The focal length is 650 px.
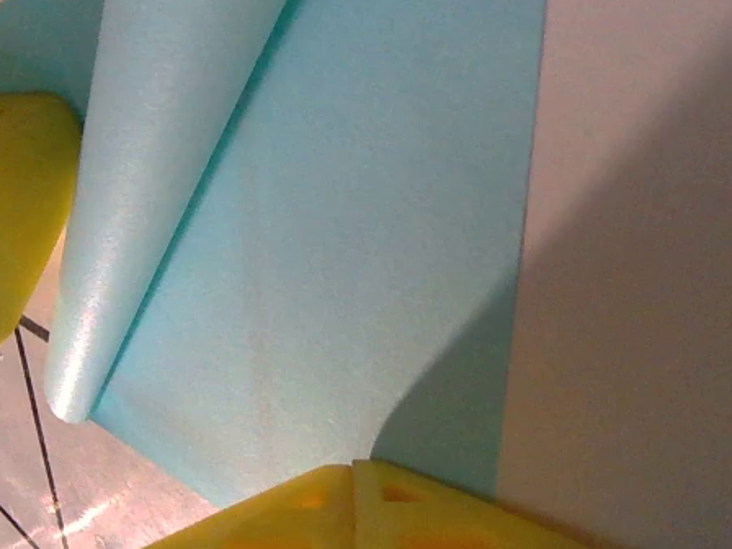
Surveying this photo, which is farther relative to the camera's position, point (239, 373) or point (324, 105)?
point (239, 373)

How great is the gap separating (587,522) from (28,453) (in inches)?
7.18

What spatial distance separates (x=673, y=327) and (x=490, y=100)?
0.027m

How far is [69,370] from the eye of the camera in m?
0.123

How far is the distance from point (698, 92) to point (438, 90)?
24mm

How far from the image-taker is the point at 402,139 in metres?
0.071

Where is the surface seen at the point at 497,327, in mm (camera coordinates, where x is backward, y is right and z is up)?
(-71, 14, -6)

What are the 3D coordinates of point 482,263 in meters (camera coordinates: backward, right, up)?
(-0.070, 0.012, 0.001)

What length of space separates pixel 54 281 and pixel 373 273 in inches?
3.74

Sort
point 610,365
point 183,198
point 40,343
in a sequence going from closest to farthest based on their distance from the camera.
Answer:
point 610,365, point 183,198, point 40,343

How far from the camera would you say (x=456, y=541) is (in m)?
0.071

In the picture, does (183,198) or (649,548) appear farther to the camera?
(183,198)

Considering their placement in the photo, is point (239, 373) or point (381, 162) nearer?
point (381, 162)

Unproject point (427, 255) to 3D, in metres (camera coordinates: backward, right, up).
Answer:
(-0.074, 0.007, 0.002)

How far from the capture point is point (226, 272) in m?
0.100

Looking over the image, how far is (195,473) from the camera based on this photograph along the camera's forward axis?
12.7 cm

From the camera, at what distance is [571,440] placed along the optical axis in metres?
0.070

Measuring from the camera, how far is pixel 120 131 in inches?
3.06

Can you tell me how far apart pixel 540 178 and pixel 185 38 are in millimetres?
39

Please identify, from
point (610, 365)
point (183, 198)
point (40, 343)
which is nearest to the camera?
point (610, 365)

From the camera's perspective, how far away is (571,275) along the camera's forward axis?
64 mm

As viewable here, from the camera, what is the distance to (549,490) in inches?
2.89

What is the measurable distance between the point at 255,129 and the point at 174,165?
0.012 metres
